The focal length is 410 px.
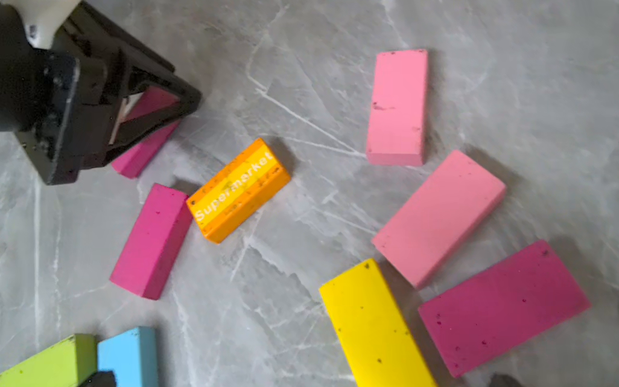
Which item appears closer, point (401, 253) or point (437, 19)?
point (401, 253)

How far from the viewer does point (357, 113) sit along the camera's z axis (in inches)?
9.50

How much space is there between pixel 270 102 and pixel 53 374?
0.195 m

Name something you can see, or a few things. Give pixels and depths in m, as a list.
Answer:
- yellow block [378,343]: 0.182 m

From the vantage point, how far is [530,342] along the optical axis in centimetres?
17.7

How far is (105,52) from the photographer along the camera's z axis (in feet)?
0.625

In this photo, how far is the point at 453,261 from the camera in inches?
7.75

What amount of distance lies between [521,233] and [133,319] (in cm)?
21.7

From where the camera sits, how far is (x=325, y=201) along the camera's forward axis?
0.230 m

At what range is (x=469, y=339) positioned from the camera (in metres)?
0.171

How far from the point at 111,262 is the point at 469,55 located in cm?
25.1

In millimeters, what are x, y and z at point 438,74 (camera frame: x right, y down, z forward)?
(74, -64, 232)

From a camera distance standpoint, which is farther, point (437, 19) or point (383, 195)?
point (437, 19)

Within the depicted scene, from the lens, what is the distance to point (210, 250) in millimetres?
245

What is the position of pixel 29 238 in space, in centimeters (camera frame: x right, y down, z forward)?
(-20.5, 3.0, 29.6)

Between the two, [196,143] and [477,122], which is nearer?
[477,122]

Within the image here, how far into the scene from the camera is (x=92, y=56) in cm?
18.8

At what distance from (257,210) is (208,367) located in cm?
8.3
